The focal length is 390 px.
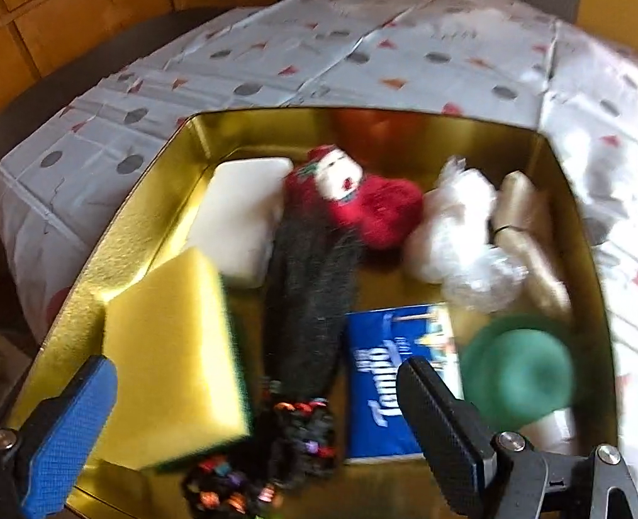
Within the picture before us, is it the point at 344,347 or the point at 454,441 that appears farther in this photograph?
the point at 344,347

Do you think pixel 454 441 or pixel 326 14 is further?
pixel 326 14

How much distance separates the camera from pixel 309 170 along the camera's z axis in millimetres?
226

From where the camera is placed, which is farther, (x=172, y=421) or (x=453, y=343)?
(x=453, y=343)

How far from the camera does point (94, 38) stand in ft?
2.187

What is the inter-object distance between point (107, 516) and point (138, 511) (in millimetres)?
34

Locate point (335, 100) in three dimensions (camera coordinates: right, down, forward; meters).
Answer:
(0.020, -0.157, 0.363)

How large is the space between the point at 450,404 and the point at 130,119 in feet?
1.449

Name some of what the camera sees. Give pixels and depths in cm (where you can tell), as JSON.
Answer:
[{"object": "rag doll", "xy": [309, 289], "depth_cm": 18.4}, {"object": "blue tissue pack", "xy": [391, 378]}, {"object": "white sponge", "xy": [243, 214], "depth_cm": 24.5}, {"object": "beige roll", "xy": [526, 226], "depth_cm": 21.8}, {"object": "patterned tablecloth", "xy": [384, 50], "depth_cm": 43.2}, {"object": "yellow sponge", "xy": [173, 352], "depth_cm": 16.0}]

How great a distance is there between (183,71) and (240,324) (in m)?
0.395

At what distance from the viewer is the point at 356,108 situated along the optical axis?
0.264 metres

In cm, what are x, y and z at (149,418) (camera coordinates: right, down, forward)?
(-7.0, 6.9, 14.4)

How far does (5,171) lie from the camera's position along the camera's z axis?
37.1cm

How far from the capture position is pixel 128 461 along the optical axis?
14.8 centimetres

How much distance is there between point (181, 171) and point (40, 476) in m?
0.256

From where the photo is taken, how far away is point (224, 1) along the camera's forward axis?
89.6 centimetres

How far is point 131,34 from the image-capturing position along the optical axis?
2.139 feet

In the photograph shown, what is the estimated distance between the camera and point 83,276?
0.189 meters
